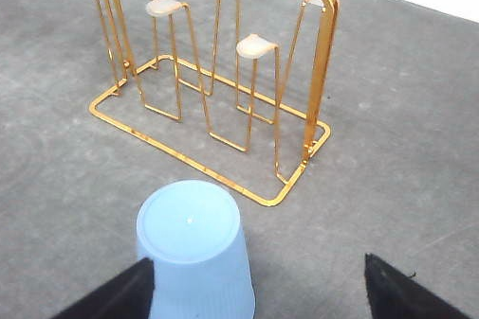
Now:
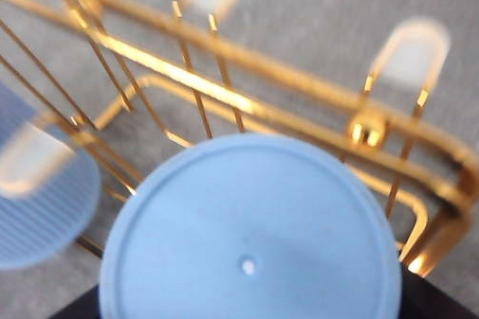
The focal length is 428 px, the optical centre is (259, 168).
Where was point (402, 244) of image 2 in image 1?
[316, 141]
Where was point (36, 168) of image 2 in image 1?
[166, 7]
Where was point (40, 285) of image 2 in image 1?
[92, 145]
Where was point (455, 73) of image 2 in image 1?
[350, 74]
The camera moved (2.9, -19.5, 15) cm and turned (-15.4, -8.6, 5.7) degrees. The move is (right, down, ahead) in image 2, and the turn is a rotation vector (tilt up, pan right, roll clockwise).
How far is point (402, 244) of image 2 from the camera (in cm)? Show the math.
Same point in image 1: (316, 141)
Lens distortion: small
Without the rotation = (316, 141) rotated by (15.4, 8.6, -5.7) degrees = (380, 8)
Disparity in y = 8 - 244 = -236 px
Pixels from centre = 8 - 168 = -160 px
Depth = (focal length * move down - pixels from centre * move ahead) / disparity = (428 * (-19.5) - (-160) * 15) / (-236) = (-8346 - (-2400)) / (-236) = -5946 / (-236) = 25.2 cm
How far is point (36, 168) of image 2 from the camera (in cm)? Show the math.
Same point in image 1: (166, 7)
Lens distortion: small
Without the rotation = (166, 7) rotated by (15.4, 8.6, -5.7) degrees = (200, -128)
Disparity in y = -128 - 168 = -296 px
Pixels from centre = -128 - 168 = -296 px
Depth = (focal length * move down - pixels from centre * move ahead) / disparity = (428 * (-19.5) - (-296) * 15) / (-296) = (-8346 - (-4440)) / (-296) = -3906 / (-296) = 13.2 cm
